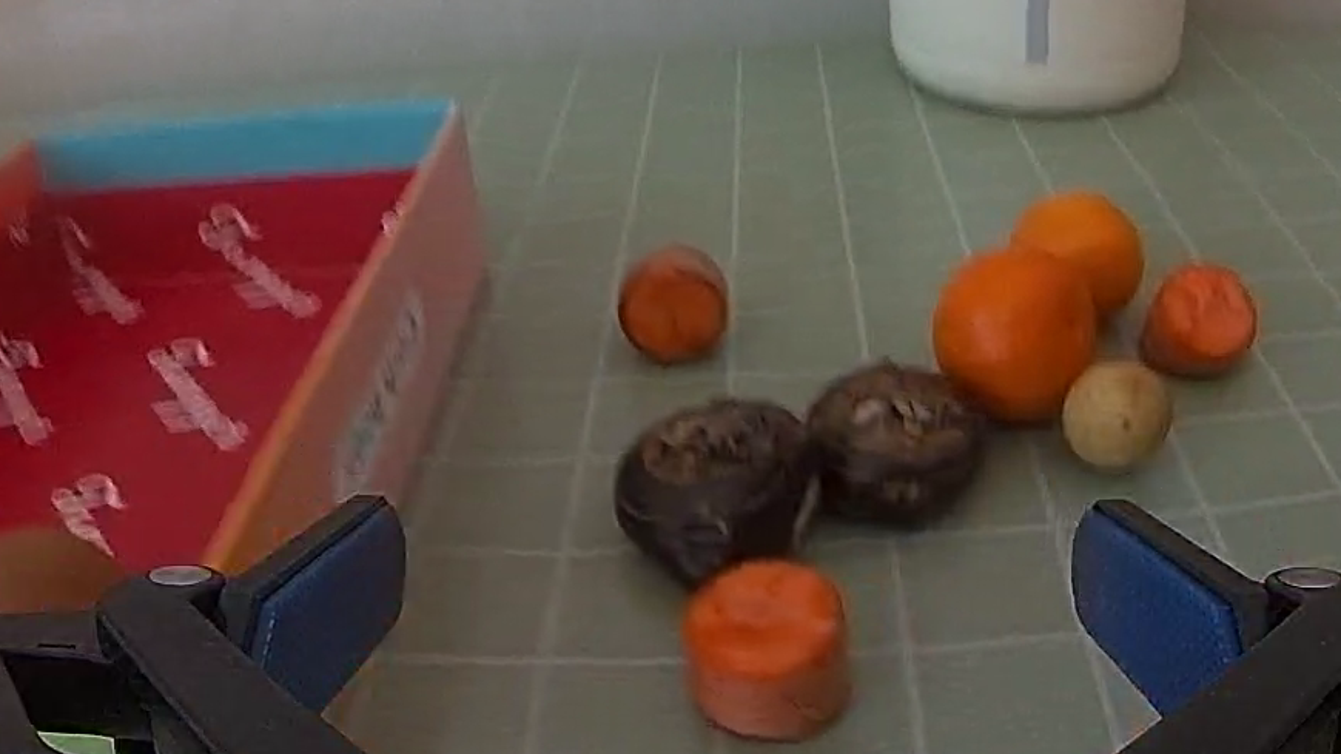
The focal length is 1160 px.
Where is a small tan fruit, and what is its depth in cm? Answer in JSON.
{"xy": [1113, 420], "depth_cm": 25.0}
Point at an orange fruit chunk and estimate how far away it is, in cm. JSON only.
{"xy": [1079, 224], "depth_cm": 30.7}
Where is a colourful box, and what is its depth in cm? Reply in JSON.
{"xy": [164, 343], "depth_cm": 33.6}
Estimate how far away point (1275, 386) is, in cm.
28.6
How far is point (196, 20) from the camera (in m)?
0.573
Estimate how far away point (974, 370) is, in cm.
26.9
